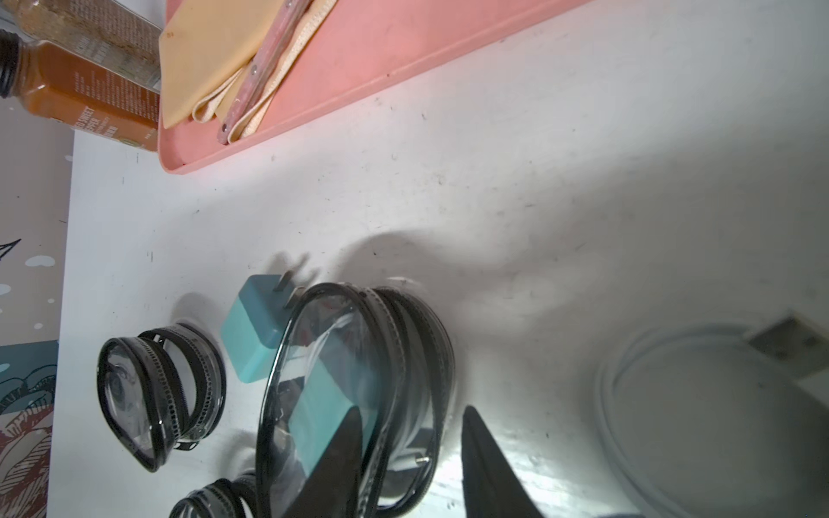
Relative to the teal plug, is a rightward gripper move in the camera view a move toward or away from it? away from
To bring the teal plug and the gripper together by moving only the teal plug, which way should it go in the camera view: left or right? right
